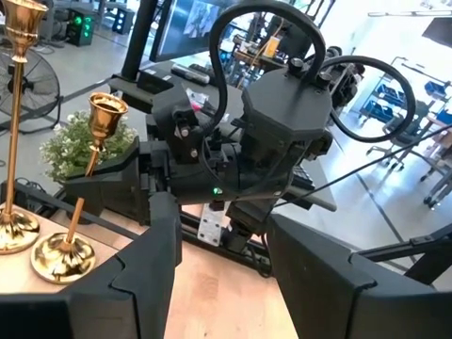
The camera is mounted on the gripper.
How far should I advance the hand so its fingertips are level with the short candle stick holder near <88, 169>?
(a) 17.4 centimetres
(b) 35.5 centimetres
a
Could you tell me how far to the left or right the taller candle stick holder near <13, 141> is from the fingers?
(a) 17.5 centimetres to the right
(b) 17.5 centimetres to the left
b
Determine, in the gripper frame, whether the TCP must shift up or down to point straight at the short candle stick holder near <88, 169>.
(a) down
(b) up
a
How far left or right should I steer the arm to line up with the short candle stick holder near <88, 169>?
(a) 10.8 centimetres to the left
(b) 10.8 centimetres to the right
a
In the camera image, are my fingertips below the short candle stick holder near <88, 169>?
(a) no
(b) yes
b
